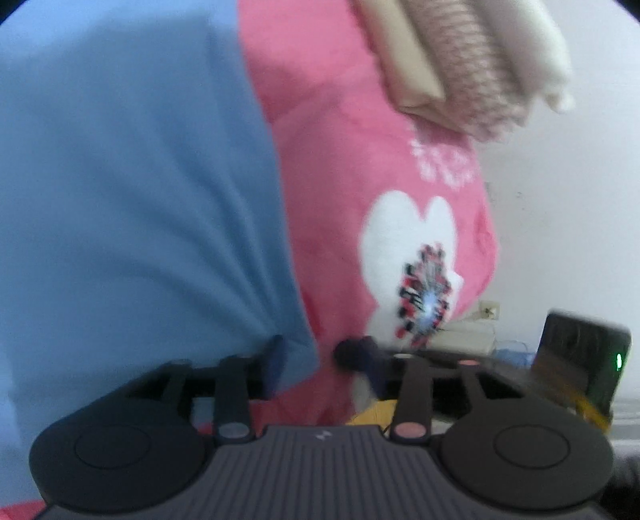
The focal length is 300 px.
How far away does the spot at 132,57 sit from the point where this was shot?
1: 8.5 cm
2: 5.9 cm
1: 8.5 cm
distance from the spot at 477,363 to the spot at 234,54?
1: 17.8 cm
2: 26.2 cm
3: 38.8 cm
4: 12.0 cm
1: 17.8 cm
Find the distance between the spot at 403,399 and the camera.
1: 3.3 cm
2: 0.7 cm
3: 1.5 cm
4: 7.1 cm
4: 7.1 cm
